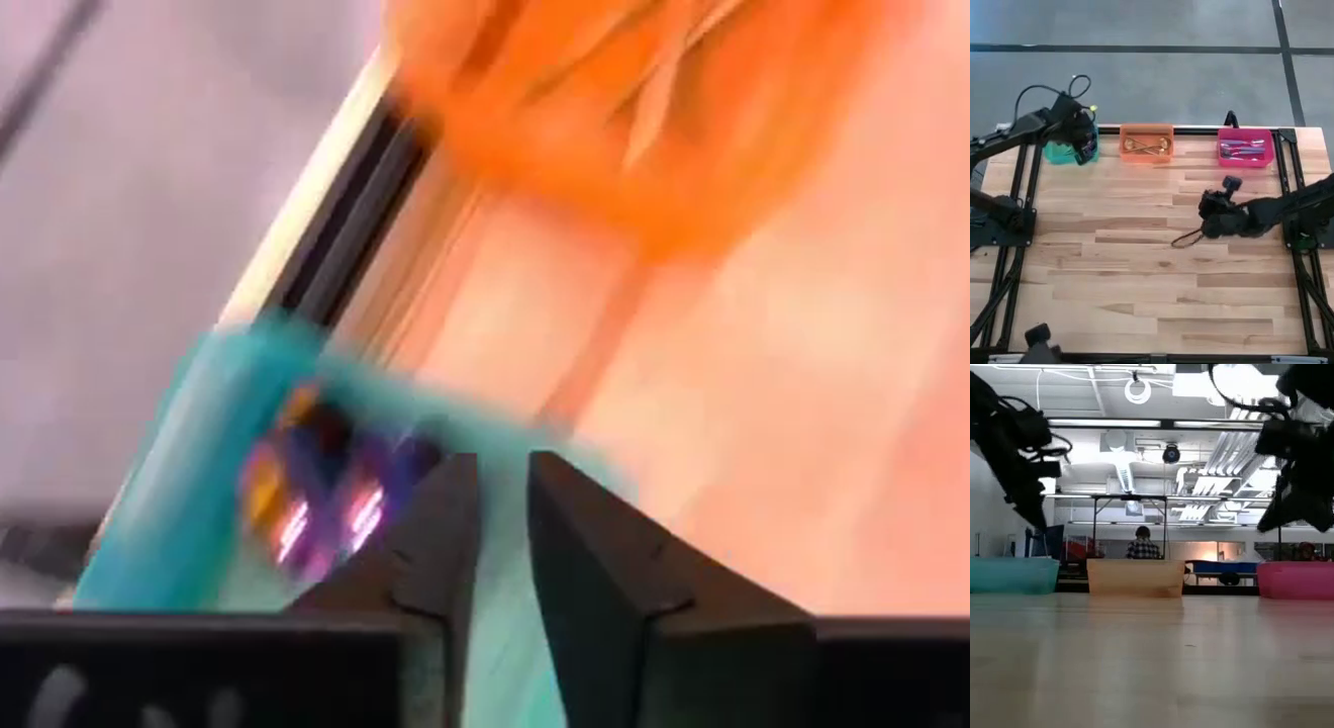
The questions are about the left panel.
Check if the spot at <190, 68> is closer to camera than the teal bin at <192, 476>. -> no
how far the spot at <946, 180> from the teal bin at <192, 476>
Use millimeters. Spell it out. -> two hundred fifty-eight millimetres
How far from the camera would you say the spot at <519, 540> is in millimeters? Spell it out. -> two hundred eleven millimetres
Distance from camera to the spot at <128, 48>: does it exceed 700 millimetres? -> yes
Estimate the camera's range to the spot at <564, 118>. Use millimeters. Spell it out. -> two hundred forty-three millimetres
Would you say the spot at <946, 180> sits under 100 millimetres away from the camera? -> no
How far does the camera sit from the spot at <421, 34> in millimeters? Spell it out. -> two hundred seven millimetres
